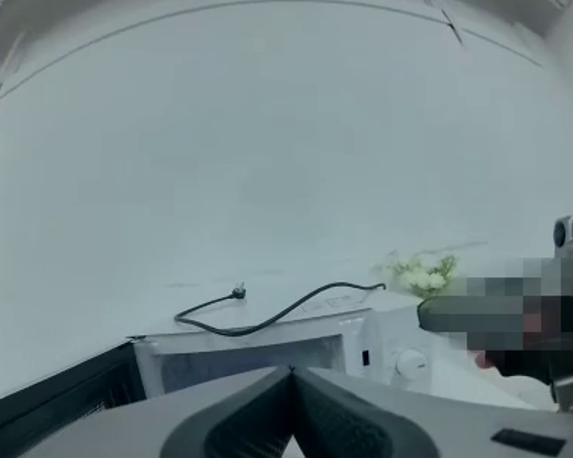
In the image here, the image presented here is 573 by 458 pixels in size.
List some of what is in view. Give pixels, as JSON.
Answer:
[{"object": "microwave", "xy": [264, 351]}]

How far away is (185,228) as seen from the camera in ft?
2.065

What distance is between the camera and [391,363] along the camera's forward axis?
0.269 meters

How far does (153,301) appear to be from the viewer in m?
0.593

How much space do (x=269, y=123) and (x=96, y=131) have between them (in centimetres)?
63.1

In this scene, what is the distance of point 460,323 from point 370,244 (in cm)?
53.9

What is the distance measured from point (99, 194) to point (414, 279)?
0.973 m

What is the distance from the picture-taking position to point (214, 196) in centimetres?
64.7

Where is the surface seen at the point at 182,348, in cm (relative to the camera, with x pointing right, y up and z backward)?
(-15.4, -17.1, -29.2)

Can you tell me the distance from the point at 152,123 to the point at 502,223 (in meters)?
1.301

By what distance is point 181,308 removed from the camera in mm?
591

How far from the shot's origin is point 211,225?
63.3 cm

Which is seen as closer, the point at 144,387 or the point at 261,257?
the point at 144,387

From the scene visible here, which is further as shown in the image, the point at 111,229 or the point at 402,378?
the point at 111,229

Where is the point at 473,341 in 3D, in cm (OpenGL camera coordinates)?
(11.8, -6.9, -10.8)

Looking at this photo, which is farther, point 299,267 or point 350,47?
point 350,47

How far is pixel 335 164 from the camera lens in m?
0.674

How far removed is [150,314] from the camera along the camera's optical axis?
587 millimetres
